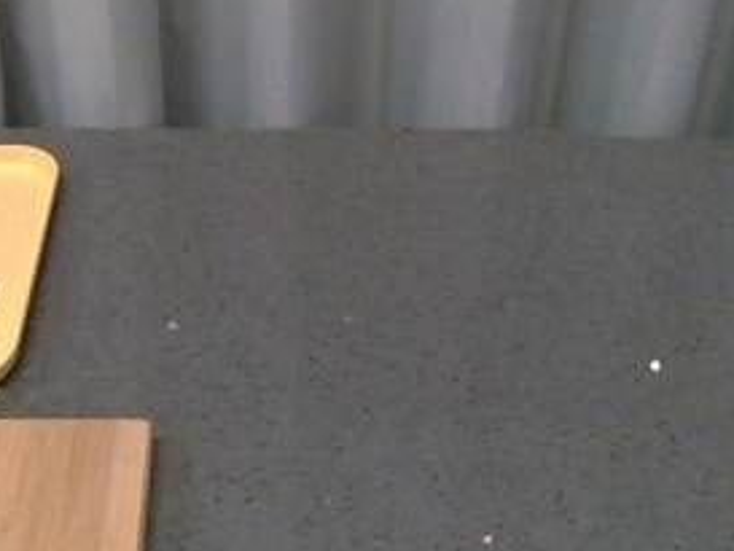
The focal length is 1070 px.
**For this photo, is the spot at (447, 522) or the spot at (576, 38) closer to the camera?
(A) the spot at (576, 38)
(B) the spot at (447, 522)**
B

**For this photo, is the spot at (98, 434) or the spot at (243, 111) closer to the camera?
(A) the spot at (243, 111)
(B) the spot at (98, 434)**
B

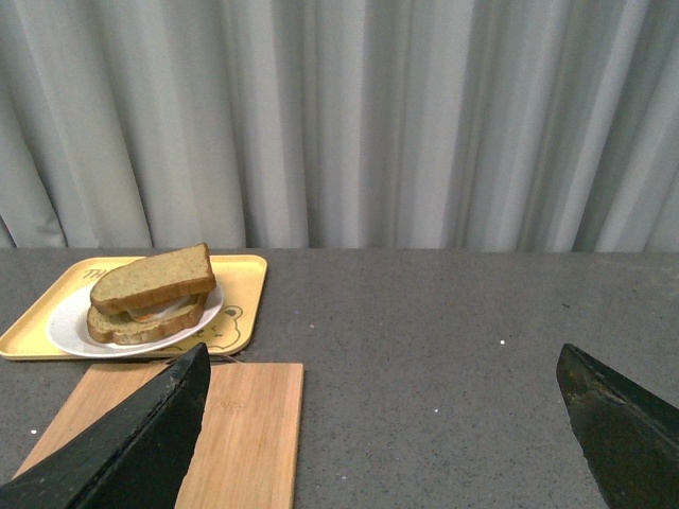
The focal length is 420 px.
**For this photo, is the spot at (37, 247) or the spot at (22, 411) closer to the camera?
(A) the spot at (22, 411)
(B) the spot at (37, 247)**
A

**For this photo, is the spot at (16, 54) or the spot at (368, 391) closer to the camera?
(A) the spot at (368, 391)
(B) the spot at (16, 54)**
A

